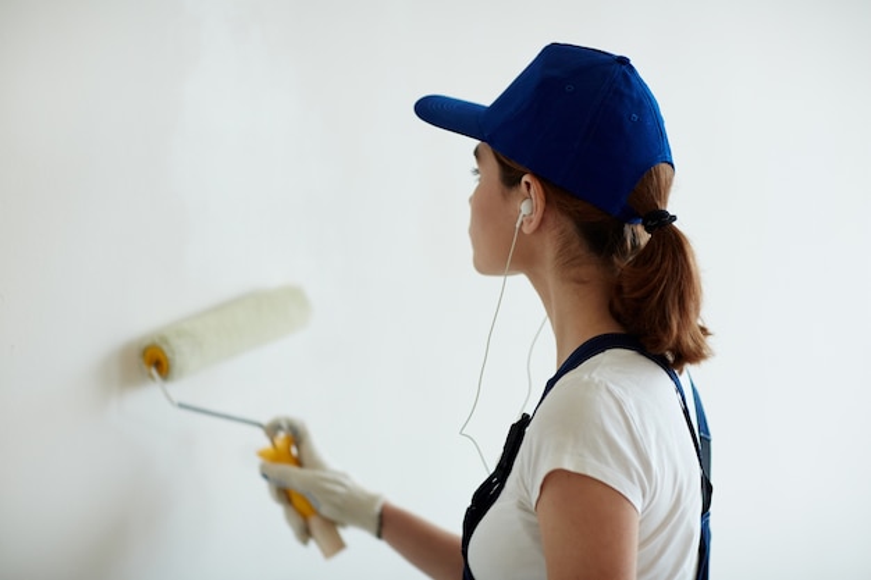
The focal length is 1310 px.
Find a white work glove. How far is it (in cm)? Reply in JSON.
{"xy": [319, 486], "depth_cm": 138.8}
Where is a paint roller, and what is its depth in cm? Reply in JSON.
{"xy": [224, 345], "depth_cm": 133.7}
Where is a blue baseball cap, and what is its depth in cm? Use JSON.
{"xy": [568, 124], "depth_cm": 114.8}
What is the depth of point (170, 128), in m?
1.305
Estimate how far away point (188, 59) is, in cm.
130.9
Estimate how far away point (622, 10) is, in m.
1.675
